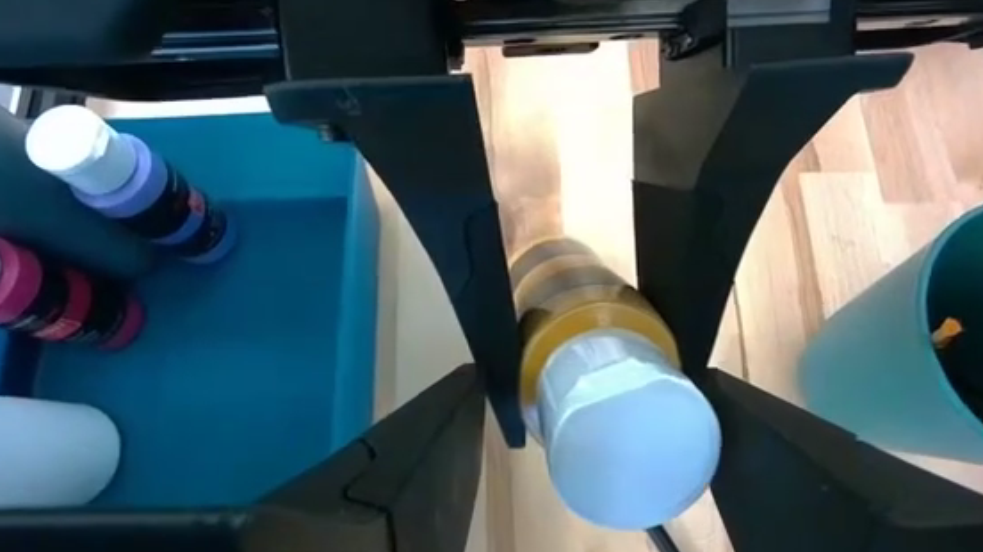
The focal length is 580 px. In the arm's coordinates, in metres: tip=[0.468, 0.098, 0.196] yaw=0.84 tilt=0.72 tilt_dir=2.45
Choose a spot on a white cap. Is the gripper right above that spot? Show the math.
White cap: at (75, 146)
Spot straight below the gripper: (590, 389)
Gap right in the picture: about -0.182 m
Gap up in the picture: about 0.104 m
Picture right, in the arm's axes = (cos(yaw), sin(yaw)) = (cos(0.84), sin(0.84)) = (0.667, 0.745)
Picture up, in the arm's axes = (-sin(yaw), cos(yaw)) = (-0.745, 0.667)
Move = gap right * picture right + gap up * picture up = -0.182 * (0.667, 0.745) + 0.104 * (-0.745, 0.667) = (-0.199, -0.066) m
New position = tip + move = (0.468, 0.098) + (-0.199, -0.066) = (0.269, 0.032) m
Length of the move = sqrt((-0.199)^2 + (-0.066)^2) = 0.210 m
Lined up (within 0.02 m)? 0.210 >= 0.02, so no
